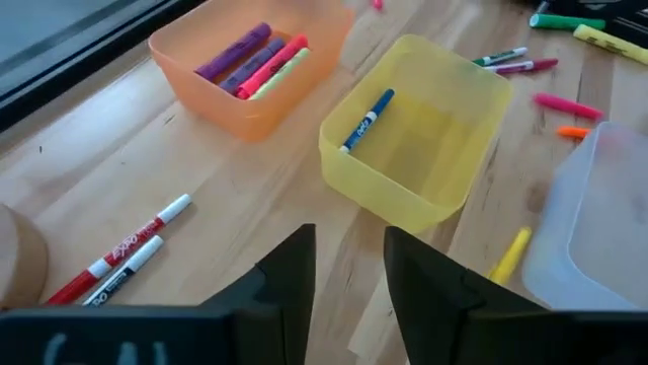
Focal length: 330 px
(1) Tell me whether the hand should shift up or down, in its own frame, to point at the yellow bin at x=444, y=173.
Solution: It's down in the gripper's frame.
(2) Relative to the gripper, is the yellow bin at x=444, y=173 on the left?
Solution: nope
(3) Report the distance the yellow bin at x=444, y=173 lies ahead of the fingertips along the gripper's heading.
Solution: 226 millimeters in the pointing direction.
